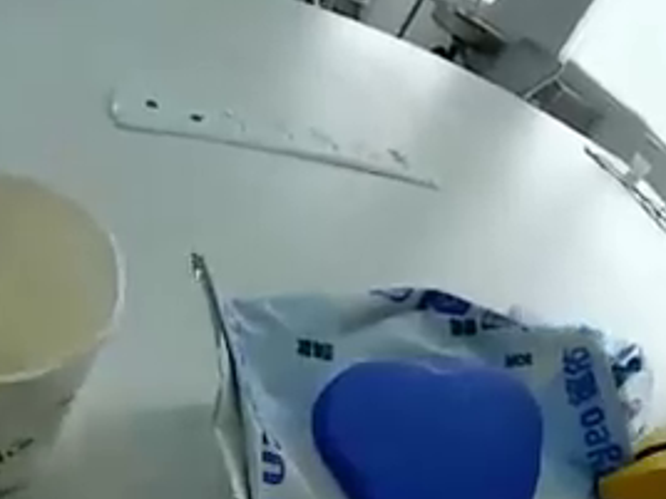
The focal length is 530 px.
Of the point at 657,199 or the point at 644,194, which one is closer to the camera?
the point at 644,194

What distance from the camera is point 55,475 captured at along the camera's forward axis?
14.0 centimetres

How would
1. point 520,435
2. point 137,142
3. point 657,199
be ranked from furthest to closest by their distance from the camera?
1. point 657,199
2. point 137,142
3. point 520,435

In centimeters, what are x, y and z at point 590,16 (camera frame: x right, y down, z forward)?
(141.5, -128.5, 240.3)

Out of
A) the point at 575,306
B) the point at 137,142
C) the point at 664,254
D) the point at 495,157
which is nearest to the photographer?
the point at 137,142

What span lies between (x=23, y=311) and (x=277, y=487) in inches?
3.45

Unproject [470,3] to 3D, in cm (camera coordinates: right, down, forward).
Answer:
(92.8, -160.0, 307.3)

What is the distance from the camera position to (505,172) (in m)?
0.638

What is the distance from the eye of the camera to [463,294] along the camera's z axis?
35.2 cm

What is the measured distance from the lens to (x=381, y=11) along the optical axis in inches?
142.13

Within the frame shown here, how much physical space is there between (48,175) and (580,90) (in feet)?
9.121

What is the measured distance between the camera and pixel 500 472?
172 millimetres

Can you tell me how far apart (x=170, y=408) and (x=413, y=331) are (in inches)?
3.77

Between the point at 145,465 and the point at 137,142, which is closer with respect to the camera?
the point at 145,465

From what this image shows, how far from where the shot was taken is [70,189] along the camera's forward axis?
0.800 ft

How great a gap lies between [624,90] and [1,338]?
287.3 centimetres

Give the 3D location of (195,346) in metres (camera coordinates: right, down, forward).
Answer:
(-0.057, 0.040, 0.210)

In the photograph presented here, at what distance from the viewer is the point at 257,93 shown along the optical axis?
0.446m

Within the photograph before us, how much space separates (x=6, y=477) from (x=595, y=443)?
0.759ft

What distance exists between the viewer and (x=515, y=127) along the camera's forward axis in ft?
3.035

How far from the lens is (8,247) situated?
12.3 centimetres

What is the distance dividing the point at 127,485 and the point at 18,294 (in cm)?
7.3

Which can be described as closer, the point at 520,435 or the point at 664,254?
the point at 520,435
